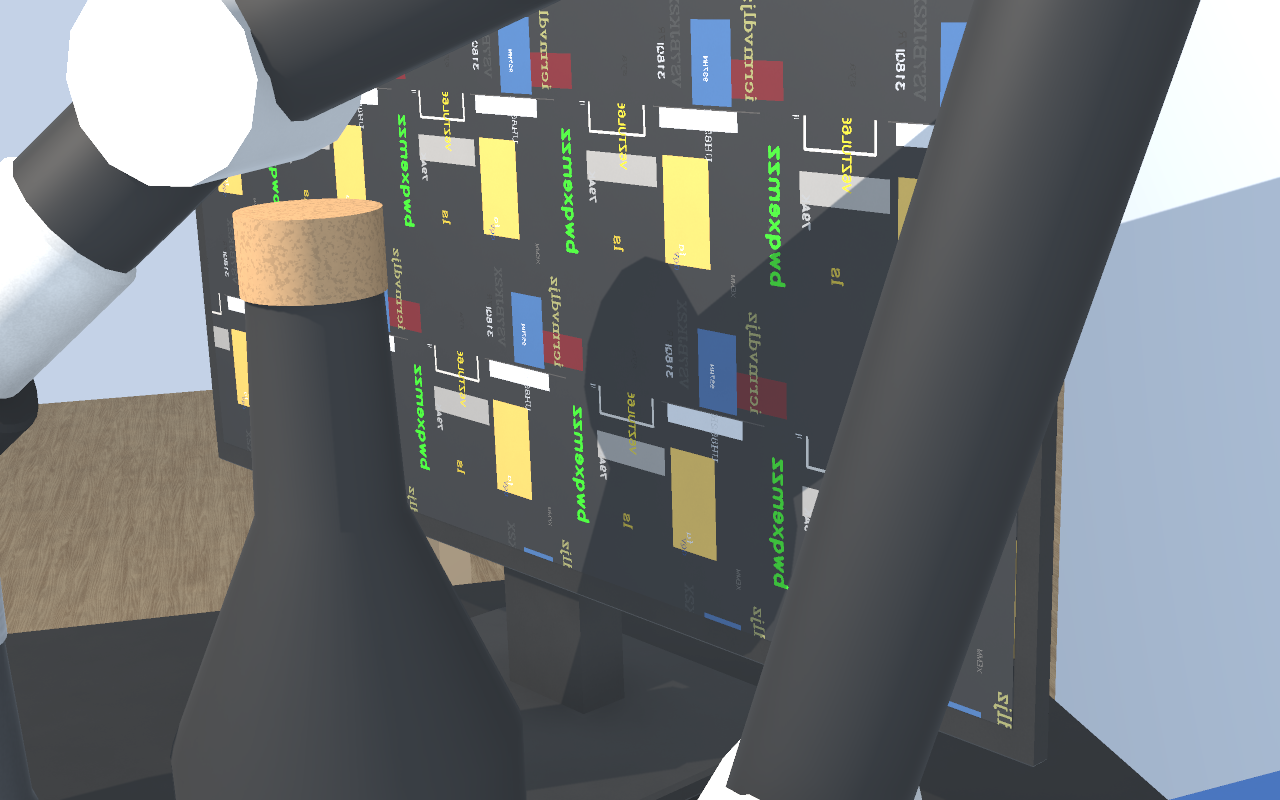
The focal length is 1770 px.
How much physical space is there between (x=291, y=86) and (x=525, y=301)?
0.24 m

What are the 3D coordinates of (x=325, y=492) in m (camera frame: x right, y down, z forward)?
(-0.064, 0.019, 0.357)

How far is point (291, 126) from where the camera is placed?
55.8cm

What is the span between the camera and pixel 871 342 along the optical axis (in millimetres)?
450

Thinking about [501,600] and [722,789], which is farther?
[501,600]

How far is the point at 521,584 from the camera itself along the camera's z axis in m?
0.83

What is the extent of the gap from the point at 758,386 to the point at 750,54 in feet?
0.41

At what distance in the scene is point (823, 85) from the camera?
0.62 meters

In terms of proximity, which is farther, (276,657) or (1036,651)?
(1036,651)

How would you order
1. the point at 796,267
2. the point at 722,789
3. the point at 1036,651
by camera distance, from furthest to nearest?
the point at 796,267, the point at 1036,651, the point at 722,789

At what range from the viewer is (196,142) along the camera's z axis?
0.54m

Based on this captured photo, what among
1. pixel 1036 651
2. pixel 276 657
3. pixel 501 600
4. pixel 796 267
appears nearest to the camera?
pixel 276 657

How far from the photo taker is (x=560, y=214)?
0.74 metres

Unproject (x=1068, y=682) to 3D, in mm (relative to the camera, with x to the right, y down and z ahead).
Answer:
(270, 178, 1113)

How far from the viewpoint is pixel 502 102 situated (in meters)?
0.75

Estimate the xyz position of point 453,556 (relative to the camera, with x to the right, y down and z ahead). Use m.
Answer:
(-0.200, 0.168, 1.898)

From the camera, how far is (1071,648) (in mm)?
1104

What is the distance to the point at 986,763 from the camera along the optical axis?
0.77 m

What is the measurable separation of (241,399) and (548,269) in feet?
0.97

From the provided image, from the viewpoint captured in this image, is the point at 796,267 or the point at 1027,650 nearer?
the point at 1027,650

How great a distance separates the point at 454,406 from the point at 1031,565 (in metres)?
0.32

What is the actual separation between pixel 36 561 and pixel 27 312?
2957mm

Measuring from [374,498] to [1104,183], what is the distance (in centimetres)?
18.7
